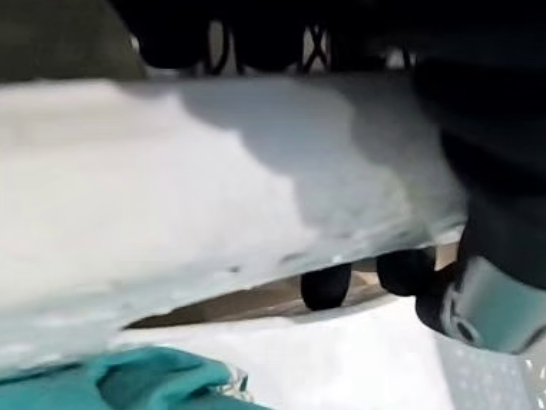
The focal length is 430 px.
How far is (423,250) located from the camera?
11.3 cm

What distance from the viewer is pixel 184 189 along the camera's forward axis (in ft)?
0.207

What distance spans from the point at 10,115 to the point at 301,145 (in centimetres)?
3.8

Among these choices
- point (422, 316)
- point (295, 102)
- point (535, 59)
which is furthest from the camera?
point (422, 316)

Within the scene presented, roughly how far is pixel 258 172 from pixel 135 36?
1.91 inches

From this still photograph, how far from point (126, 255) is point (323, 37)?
56mm

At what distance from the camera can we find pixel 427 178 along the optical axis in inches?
3.01

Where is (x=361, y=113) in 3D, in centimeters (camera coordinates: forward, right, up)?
(7.2, 1.5, 1.5)

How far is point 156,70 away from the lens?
0.102 m

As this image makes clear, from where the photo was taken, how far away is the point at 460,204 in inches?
3.19

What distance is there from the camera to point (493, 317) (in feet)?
0.289

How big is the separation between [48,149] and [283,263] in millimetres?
43

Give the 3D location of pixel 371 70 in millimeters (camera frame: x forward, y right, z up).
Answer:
(81, 19, 25)

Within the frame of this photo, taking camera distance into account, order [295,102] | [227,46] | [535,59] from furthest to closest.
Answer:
[227,46] > [295,102] > [535,59]

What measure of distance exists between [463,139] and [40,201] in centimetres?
6.2

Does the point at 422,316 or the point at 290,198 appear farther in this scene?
the point at 422,316

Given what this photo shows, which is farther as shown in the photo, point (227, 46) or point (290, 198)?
point (227, 46)

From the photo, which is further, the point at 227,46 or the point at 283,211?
the point at 227,46

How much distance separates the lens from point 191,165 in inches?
2.46

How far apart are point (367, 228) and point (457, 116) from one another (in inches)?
0.98

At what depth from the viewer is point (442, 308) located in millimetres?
108

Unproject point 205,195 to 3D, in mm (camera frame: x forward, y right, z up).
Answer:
(64, -9, 1)

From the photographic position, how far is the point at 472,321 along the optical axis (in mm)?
95
